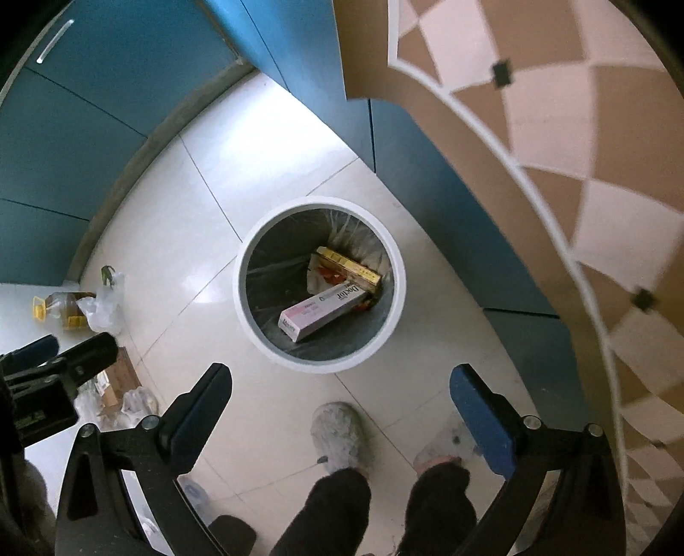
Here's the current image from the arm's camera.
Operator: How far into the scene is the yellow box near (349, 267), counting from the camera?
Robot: The yellow box near (349, 267) sits 45.1 cm from the camera.
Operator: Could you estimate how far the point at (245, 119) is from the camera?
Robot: The camera sees the point at (245, 119) at a depth of 61.8 cm.
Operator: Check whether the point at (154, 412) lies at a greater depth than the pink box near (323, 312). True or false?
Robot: true
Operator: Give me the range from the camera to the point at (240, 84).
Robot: The distance from the camera to the point at (240, 84) is 62.2 cm.
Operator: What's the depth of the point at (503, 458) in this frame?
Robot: The z-distance from the camera to the point at (503, 458) is 5.7 cm.
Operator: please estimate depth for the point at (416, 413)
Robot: Relative to the camera, the point at (416, 413) sits at a depth of 53.2 cm.
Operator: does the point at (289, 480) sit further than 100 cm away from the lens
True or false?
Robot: false
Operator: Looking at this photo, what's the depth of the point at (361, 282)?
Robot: The depth of the point at (361, 282) is 46.4 cm.
